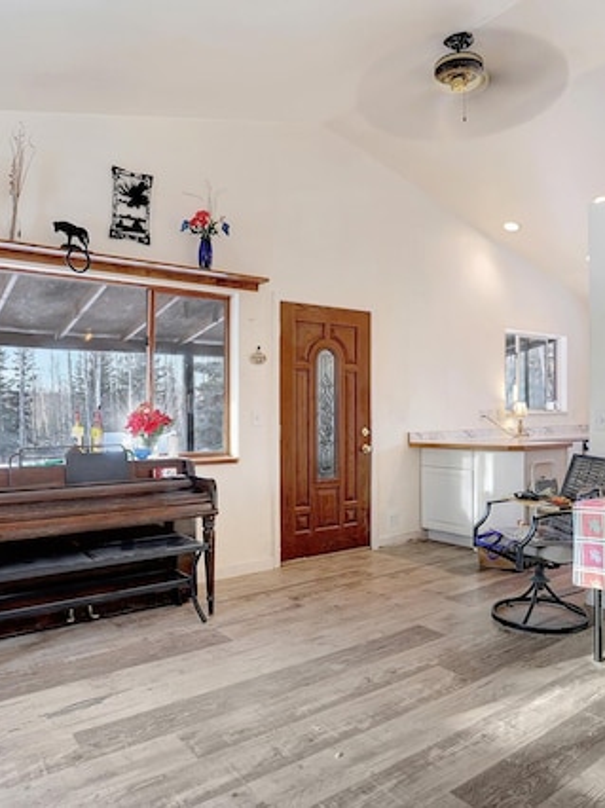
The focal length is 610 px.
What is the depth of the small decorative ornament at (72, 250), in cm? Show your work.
Edges: (64, 220), (82, 273)
Physical size ~ 34.2 cm
Size in the image = sqrt((82 - 64)**2 + (273 - 220)**2) = 56 px
Distance from the camera = focal length * physical size / size in the image = 610 * 34.2 / 56 = 372.5 cm
